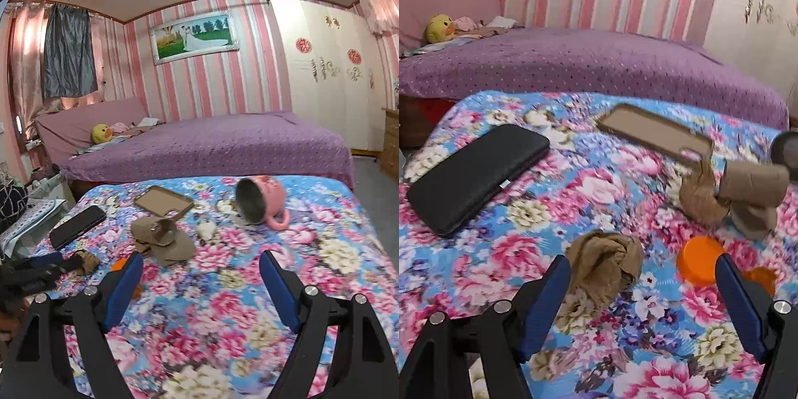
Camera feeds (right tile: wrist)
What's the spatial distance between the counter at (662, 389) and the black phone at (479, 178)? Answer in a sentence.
The vector from the counter at (662, 389) to the black phone at (479, 178) has a length of 21.0 centimeters.

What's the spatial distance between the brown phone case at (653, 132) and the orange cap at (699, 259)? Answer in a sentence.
The vector from the brown phone case at (653, 132) to the orange cap at (699, 259) has a length of 18.9 centimeters.

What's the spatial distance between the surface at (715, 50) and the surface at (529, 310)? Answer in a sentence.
The vector from the surface at (715, 50) to the surface at (529, 310) has a length of 245.0 centimeters.

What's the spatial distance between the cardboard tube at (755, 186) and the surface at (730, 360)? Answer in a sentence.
The vector from the cardboard tube at (755, 186) to the surface at (730, 360) has a length of 12.9 centimeters.

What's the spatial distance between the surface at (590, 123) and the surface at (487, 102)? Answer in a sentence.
The vector from the surface at (590, 123) to the surface at (487, 102) has a length of 17.8 centimeters.

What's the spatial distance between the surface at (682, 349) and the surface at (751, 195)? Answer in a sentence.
The vector from the surface at (682, 349) to the surface at (751, 195) has a length of 12.5 centimeters.

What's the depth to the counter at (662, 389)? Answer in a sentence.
The counter at (662, 389) is at a depth of 10.4 centimeters.

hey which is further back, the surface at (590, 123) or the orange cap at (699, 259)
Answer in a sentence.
Comparing how far the surface at (590, 123) and the orange cap at (699, 259) are from the camera, the farther is the surface at (590, 123).

